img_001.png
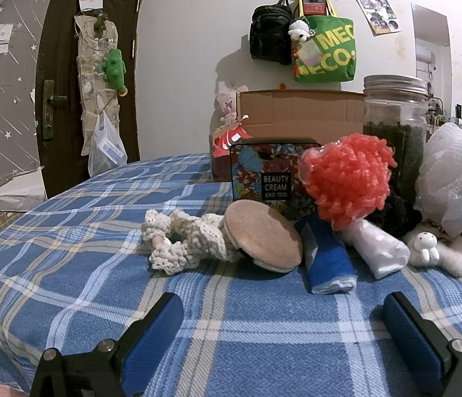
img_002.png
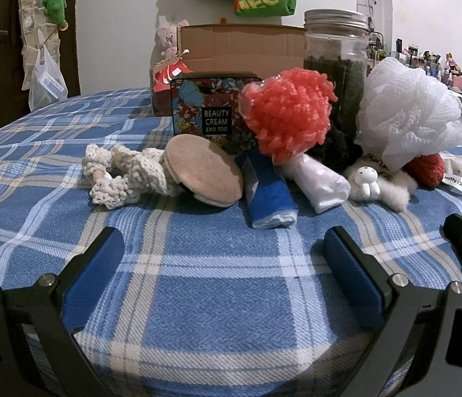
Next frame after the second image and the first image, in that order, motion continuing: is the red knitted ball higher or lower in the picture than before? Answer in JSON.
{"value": "lower"}
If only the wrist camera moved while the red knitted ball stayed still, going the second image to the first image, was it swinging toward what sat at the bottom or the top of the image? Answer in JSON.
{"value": "the top"}
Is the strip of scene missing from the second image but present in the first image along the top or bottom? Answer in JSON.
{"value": "top"}
